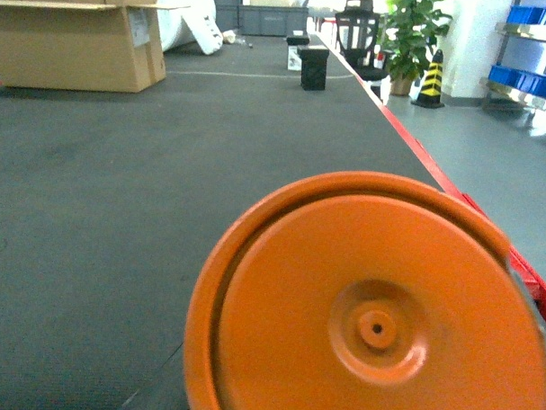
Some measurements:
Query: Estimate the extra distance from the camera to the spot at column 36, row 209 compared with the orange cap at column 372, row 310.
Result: approximately 19.0 inches
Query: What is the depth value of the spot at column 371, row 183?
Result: approximately 2.8 inches
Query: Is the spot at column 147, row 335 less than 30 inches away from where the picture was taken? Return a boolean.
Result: true
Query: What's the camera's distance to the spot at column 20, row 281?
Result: approximately 16.3 inches
